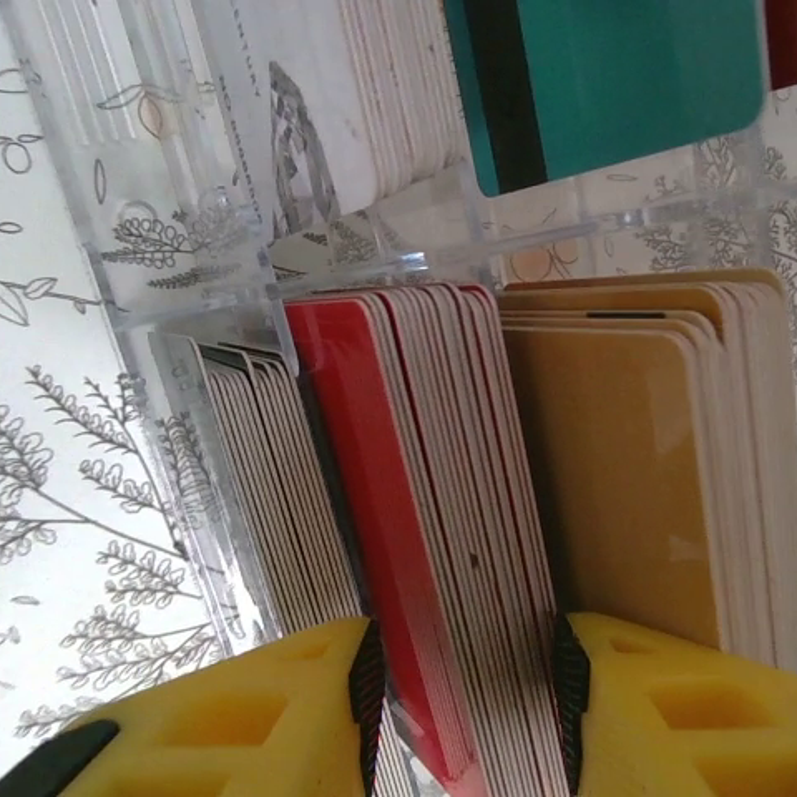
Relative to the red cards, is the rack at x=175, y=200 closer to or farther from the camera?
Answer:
farther
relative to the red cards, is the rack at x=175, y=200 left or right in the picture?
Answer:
left
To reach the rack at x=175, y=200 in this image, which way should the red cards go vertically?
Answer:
up
